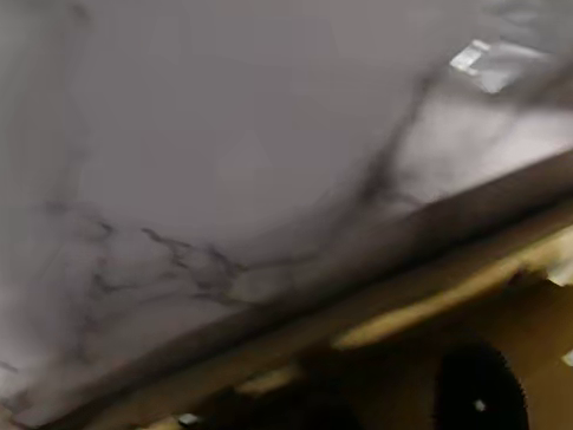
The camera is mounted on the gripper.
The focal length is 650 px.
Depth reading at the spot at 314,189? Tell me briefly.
I'd say 10 centimetres.
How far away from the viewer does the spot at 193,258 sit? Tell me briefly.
The spot at 193,258 sits about 11 centimetres away.
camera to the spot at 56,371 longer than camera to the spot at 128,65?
Yep
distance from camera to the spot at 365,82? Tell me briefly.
It's 9 centimetres away.
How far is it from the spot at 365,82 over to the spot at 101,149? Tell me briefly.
The distance is about 3 centimetres.
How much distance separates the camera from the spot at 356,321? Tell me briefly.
I'd say 14 centimetres.
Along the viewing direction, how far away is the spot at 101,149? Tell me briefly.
Approximately 8 centimetres.
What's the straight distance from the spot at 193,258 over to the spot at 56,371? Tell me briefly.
It's about 4 centimetres.
